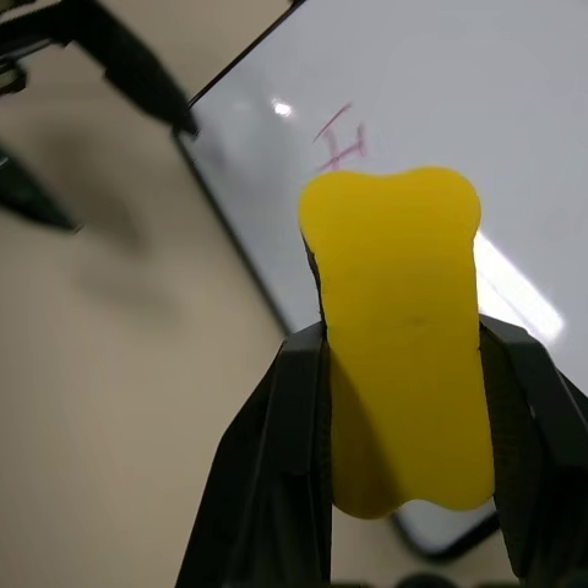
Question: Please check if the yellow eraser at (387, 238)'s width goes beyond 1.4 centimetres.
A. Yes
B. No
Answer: A.

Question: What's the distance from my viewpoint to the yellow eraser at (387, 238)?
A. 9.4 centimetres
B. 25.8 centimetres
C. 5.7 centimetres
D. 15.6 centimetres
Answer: A.

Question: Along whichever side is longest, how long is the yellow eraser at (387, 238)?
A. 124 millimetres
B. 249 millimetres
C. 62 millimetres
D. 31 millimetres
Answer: C.

